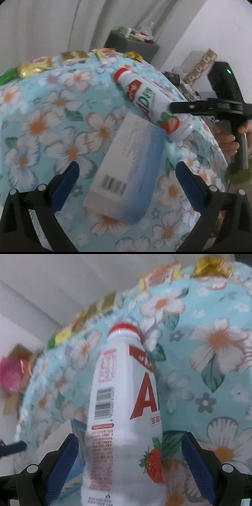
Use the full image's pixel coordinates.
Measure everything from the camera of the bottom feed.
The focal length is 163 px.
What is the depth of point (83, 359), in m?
0.243
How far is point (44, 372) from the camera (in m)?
0.317
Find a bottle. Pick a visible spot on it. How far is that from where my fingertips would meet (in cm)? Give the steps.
Where the fingertips would meet: at (132, 440), depth ≈ 12.9 cm
Bottle: at (126, 422), depth ≈ 10.5 cm
Forward = object depth - fingertip depth = 10.5 - 12.9 = -2.4 cm
Right of the fingertips ≈ -0.4 cm
Down from the fingertips ≈ -1.9 cm
Distance = √(forward² + right² + down²) = √((-2.4)² + (-0.4)² + (-1.9)²) = 3.1 cm
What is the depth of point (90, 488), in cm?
9.3
